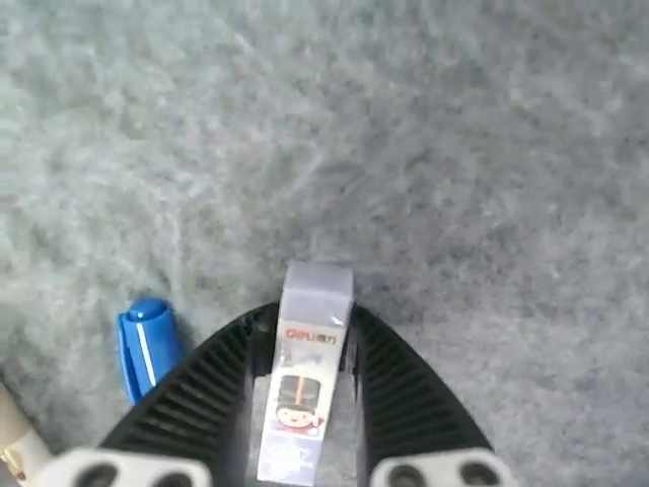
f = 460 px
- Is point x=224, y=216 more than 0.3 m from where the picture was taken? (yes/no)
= No.
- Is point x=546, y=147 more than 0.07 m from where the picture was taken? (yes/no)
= Yes.
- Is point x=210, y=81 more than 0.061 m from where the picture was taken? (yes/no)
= Yes.
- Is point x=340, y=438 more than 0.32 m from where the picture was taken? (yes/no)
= No.
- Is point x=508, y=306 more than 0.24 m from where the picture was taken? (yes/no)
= No.
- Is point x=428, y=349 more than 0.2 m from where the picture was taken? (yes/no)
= No.
